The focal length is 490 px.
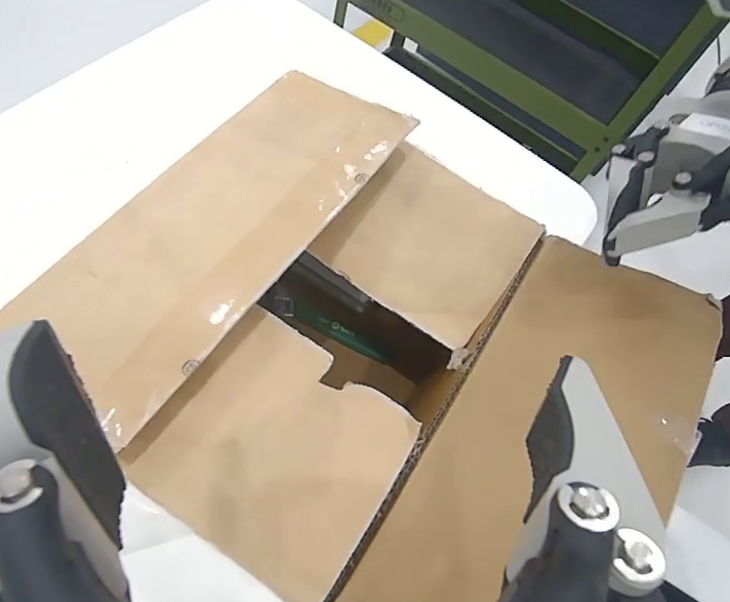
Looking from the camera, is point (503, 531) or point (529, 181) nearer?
point (503, 531)

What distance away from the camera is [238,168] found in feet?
1.109

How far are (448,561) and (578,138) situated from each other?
3.164ft

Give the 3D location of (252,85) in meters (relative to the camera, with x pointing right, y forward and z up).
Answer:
(-0.142, 0.624, 0.272)

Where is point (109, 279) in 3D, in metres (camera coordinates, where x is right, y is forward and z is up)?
(-0.150, 0.275, 0.013)

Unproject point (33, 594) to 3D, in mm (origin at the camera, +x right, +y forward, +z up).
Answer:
(-45, 58, -40)

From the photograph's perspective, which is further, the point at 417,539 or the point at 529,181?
the point at 529,181

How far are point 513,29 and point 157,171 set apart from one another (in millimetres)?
981

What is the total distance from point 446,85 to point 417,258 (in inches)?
53.12

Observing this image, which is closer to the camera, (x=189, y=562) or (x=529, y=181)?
(x=189, y=562)

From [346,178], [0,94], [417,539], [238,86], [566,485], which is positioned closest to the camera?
[566,485]

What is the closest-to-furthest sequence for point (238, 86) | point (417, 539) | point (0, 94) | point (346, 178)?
point (417, 539) → point (346, 178) → point (238, 86) → point (0, 94)

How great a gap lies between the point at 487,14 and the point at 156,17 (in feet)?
3.603

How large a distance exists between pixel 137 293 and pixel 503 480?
9.20 inches

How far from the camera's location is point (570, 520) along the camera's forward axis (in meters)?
0.083

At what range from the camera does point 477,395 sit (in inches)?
11.85

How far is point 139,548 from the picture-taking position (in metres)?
0.350

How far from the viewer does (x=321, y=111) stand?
38.5cm

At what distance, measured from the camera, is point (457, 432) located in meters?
0.286

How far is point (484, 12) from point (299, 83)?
0.982 m

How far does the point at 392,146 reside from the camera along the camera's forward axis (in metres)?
0.361

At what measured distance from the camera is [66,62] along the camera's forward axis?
4.647 feet

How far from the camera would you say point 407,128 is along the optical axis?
14.52 inches
